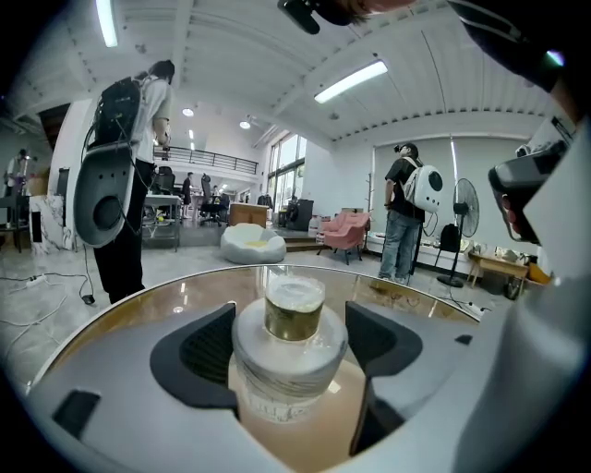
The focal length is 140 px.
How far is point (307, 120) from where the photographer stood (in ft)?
8.985

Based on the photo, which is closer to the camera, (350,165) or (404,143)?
(404,143)

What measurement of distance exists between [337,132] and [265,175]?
390.9 centimetres

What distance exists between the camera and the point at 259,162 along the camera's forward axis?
6.100m

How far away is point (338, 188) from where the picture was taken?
11.904 ft

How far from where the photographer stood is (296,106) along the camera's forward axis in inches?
89.97

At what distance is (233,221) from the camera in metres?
2.188

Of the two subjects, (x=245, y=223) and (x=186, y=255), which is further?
(x=245, y=223)

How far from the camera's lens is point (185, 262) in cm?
140.5

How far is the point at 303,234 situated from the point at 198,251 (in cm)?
237.2

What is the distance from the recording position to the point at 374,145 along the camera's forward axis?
2.764 metres

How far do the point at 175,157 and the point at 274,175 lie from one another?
450.1 centimetres

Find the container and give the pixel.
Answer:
(291, 342)

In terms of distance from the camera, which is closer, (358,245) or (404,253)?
(404,253)

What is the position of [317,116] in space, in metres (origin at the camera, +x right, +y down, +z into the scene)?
(0.484, -2.713, 2.566)

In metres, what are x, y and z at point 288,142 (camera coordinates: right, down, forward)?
(-0.314, -4.089, 5.392)

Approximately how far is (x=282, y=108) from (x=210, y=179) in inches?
86.19

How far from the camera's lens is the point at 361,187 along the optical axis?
10.270 ft
